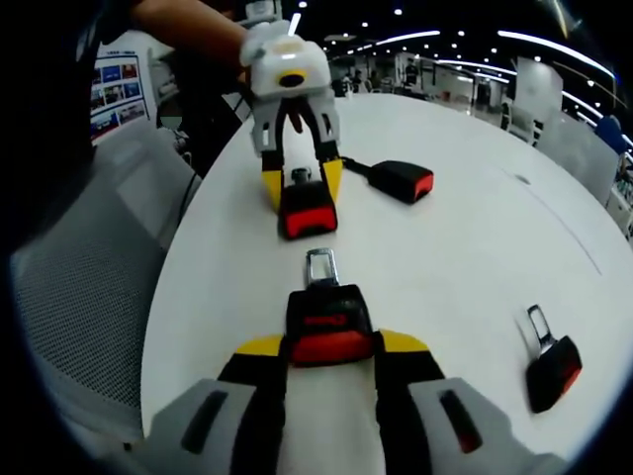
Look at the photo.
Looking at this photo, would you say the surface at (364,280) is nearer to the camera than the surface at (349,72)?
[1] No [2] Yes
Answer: 2
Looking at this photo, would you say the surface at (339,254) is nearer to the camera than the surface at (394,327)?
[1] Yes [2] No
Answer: 2
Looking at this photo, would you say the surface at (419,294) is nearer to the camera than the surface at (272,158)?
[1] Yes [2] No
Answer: 1
